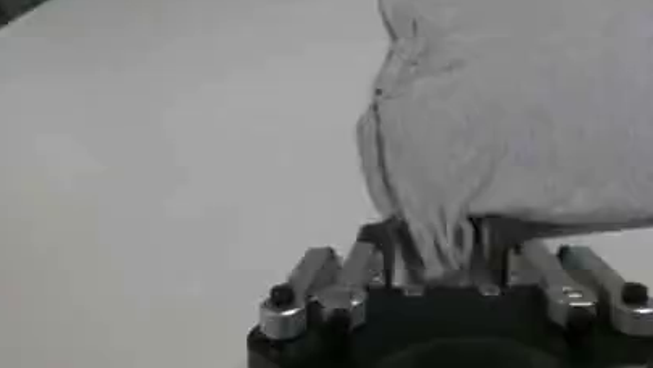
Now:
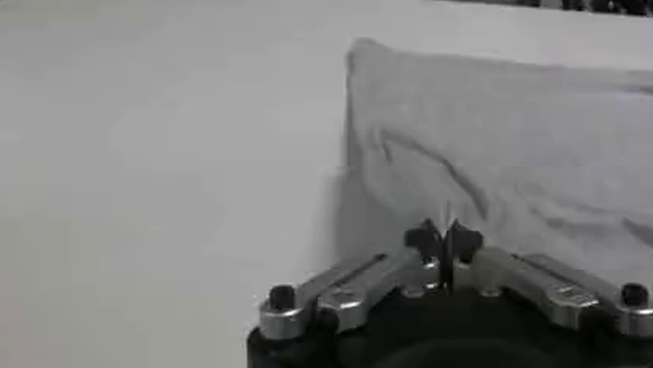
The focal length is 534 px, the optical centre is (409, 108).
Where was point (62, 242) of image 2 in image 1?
[97, 235]
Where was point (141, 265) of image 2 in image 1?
[186, 252]
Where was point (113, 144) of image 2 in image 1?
[150, 130]
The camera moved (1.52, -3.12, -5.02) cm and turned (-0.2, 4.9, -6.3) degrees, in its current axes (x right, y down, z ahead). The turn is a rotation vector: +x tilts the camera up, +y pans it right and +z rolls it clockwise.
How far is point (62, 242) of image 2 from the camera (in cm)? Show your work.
Match in image 1: (97, 235)
Lens distortion: small
With the camera's turn undone = (97, 235) rotated by (0.2, -4.9, 6.3) degrees = (20, 201)
Shift in x = 20 − 62 = -42 px
Pixels from centre = 20 − 409 = -389 px
Depth = (focal length × move right − pixels from centre × move ahead) / shift = (534 × 1.52 − (-389) × (-5.02)) / (-42) = (811.68 − 1952.78) / (-42) = -1141.1 / (-42) = 27.2 cm
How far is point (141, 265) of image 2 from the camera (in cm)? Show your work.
Match in image 1: (186, 252)
Lens distortion: small
With the camera's turn undone = (186, 252) rotated by (0.2, -4.9, 6.3) degrees = (115, 227)
Shift in y = 227 − 265 = -38 px
Pixels from centre = 227 − 108 = 119 px
Depth = (focal length × move down − pixels from centre × move ahead) / shift = (534 × (-3.12) − 119 × (-5.02)) / (-38) = (-1666.08 − (-597.38)) / (-38) = -1068.7 / (-38) = 28.1 cm
